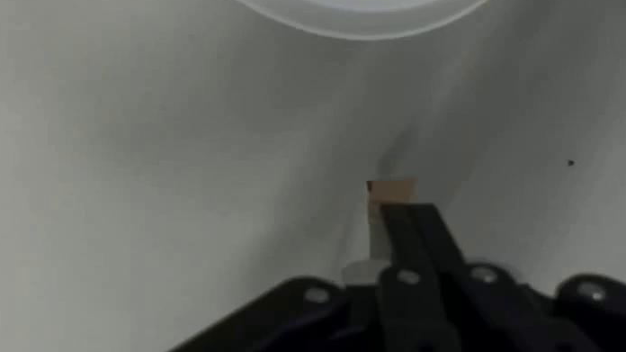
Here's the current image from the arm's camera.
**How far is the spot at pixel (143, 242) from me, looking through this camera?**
0.210 m

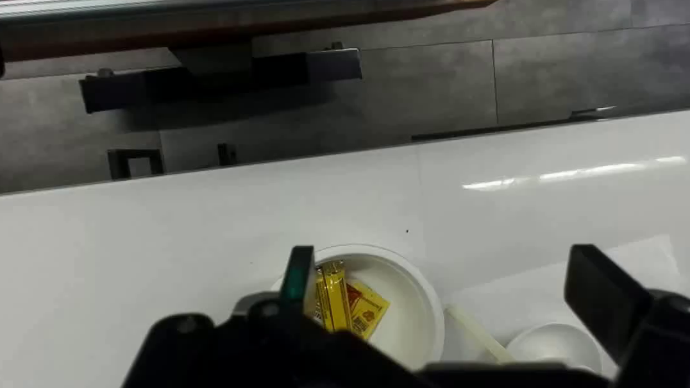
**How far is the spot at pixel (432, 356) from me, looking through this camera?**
0.383 m

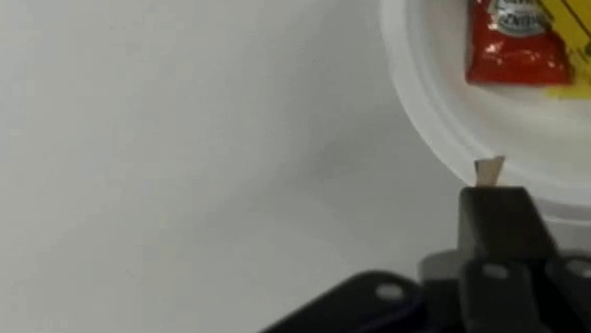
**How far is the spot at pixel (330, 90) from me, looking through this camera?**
0.297 m

